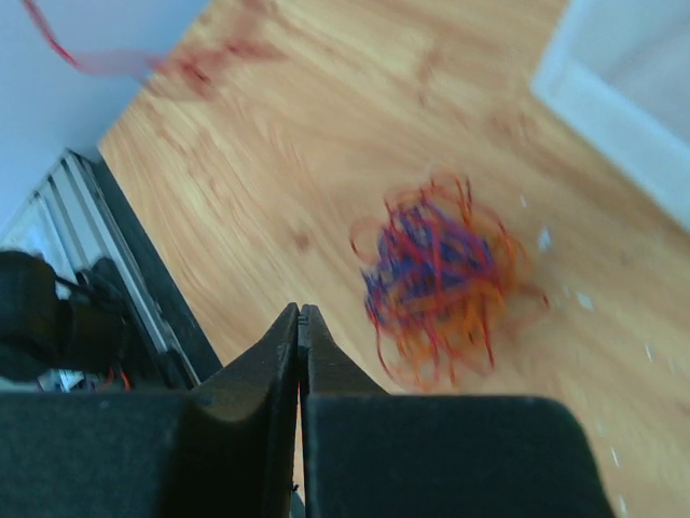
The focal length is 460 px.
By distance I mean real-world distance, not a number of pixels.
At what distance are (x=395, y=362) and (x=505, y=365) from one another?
0.222 feet

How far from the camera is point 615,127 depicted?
24.3 cm

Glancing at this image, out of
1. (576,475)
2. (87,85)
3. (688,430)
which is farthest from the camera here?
(87,85)

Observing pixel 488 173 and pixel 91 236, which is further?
pixel 91 236

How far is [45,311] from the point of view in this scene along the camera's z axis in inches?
12.86

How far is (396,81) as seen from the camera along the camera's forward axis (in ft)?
1.212

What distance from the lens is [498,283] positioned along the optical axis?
253 mm

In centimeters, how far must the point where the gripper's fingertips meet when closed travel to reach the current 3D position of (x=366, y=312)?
17.7

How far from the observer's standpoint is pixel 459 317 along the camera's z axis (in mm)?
253

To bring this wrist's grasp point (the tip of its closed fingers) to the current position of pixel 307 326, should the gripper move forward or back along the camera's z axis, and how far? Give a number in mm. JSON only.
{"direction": "back", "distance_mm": 29}

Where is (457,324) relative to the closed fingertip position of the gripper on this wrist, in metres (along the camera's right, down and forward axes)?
(0.074, 0.017, 0.105)

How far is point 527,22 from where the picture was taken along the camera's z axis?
1.084 ft

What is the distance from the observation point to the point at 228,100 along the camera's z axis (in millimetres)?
464

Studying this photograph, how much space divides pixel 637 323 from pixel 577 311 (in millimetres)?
28

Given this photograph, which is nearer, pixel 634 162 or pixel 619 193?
pixel 634 162

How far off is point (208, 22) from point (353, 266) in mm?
373

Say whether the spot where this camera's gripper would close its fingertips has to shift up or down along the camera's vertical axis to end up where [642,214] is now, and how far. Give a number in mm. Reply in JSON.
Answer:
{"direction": "up", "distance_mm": 43}

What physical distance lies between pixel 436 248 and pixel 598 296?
3.69 inches

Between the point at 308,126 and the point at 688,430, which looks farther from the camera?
the point at 308,126

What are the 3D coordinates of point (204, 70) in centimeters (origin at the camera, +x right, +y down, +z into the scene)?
(-15.5, -20.7, 49.9)

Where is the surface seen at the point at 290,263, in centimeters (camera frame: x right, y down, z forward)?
(-4.3, 0.4, 36.5)

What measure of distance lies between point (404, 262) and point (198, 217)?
0.803ft

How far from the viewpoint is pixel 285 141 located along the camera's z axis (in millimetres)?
407

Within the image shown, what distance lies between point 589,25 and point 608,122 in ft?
0.172

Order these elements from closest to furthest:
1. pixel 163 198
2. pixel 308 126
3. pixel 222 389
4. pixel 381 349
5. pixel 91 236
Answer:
pixel 222 389
pixel 381 349
pixel 308 126
pixel 163 198
pixel 91 236

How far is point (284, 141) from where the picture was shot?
40.8 cm

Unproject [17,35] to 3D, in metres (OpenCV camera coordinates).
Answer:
(-0.358, -0.245, 0.483)
